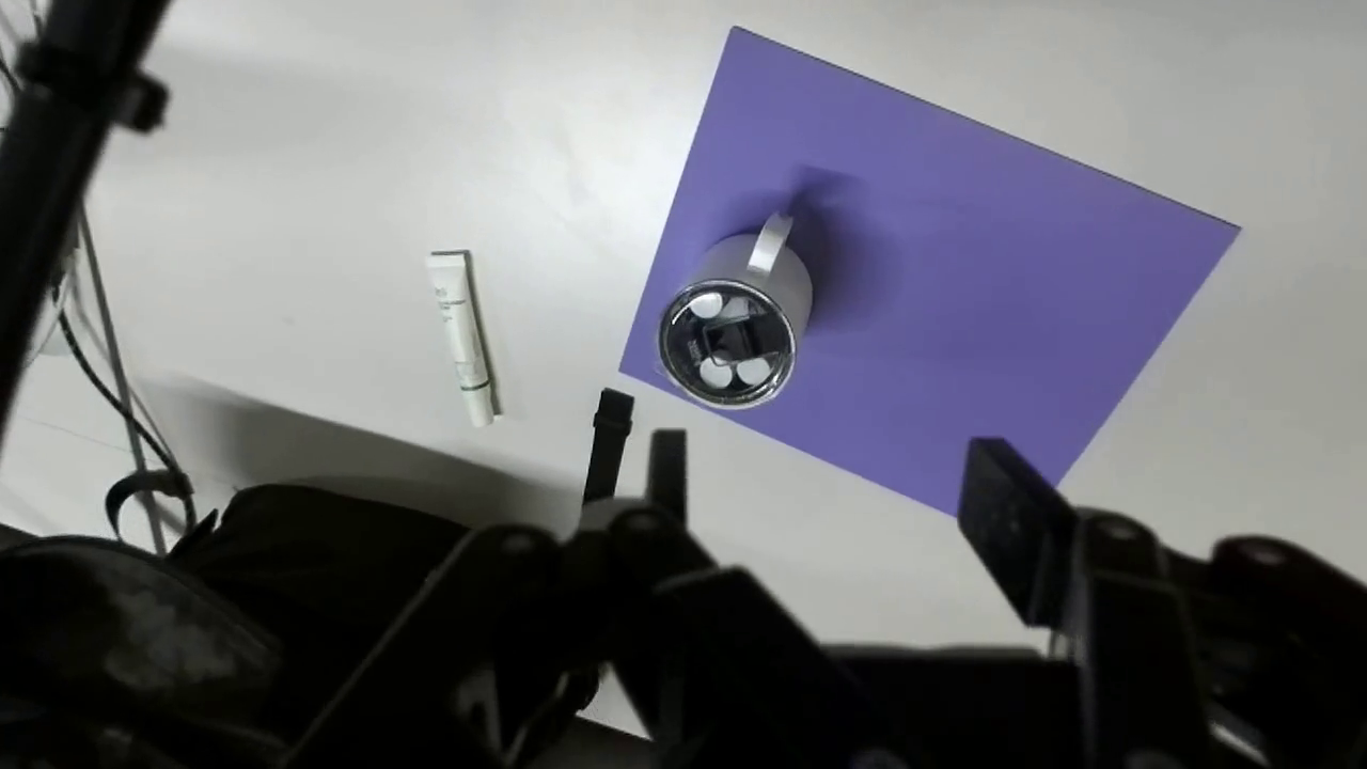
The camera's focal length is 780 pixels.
Is the mug narrow enough to go between the gripper's fingers at their full opening of 100 mm? Yes or no?
Answer: Yes.
In the wrist camera image, does the mug need to be moved right or left to be at the white tube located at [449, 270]?
Answer: left
